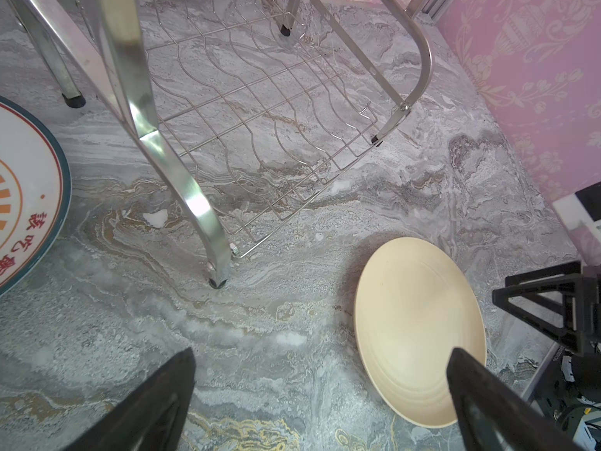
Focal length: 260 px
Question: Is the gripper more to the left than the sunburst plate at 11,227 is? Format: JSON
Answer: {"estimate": false}

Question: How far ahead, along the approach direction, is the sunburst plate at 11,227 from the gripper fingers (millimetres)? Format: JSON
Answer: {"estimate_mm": 122}

